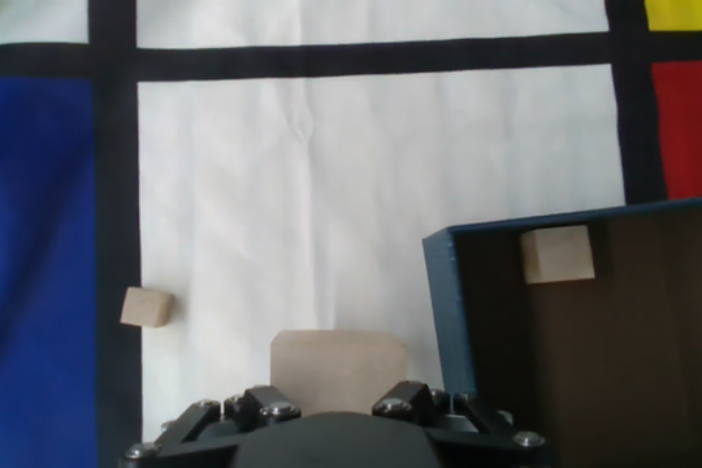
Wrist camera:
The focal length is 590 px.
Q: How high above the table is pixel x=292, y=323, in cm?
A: Its height is 0.0 centimeters.
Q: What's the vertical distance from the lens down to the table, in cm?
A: The camera is at 35.0 centimeters.
